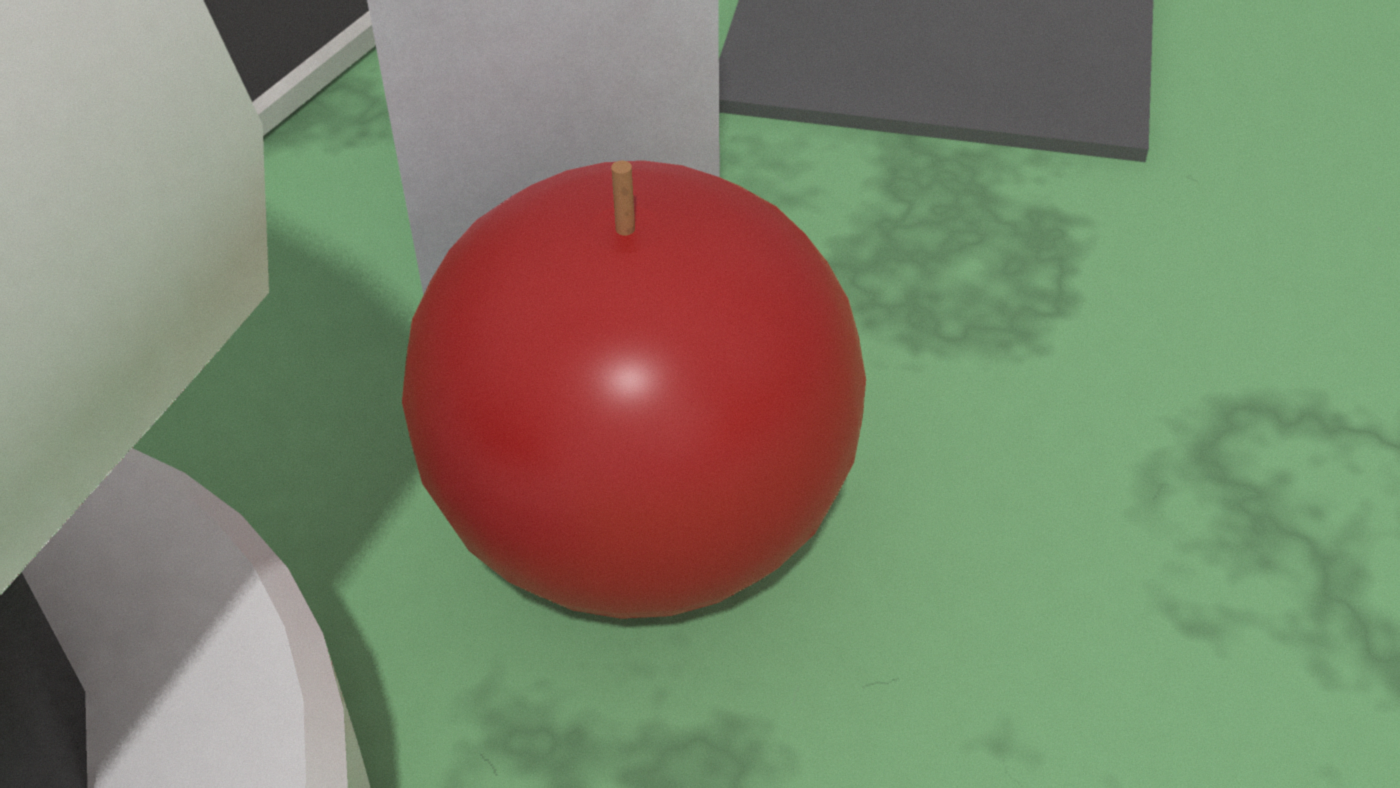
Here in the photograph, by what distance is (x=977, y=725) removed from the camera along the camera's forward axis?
8.91 inches

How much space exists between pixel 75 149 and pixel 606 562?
97 mm

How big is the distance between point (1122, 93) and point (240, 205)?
0.216 m

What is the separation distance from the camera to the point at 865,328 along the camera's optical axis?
0.919ft

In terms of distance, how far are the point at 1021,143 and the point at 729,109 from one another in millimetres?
57

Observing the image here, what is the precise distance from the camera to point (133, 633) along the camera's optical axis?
19.7 cm

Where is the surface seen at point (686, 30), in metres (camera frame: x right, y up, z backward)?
(-0.002, 0.054, -0.243)

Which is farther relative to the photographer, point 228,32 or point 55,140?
point 228,32

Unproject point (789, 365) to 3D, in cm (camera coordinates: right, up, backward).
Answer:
(1.1, 0.4, -20.6)

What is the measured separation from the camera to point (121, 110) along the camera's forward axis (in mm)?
130

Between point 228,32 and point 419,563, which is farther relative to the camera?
point 228,32

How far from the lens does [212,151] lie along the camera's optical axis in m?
0.139

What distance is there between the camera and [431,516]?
25.3 centimetres

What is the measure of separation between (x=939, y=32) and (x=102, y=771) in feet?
0.732

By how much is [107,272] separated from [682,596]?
4.05 inches

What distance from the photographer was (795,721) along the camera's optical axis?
0.227 meters

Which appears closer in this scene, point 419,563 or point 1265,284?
point 419,563

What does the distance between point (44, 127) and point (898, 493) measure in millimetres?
159

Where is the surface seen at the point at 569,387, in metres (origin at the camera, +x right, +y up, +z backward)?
(-0.016, 0.001, -0.199)

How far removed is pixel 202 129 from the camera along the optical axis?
138 millimetres

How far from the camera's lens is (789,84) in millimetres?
322

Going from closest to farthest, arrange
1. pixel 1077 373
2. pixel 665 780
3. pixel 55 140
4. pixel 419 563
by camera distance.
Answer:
1. pixel 55 140
2. pixel 665 780
3. pixel 419 563
4. pixel 1077 373

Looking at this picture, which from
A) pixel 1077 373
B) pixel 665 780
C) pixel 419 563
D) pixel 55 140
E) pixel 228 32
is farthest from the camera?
pixel 228 32
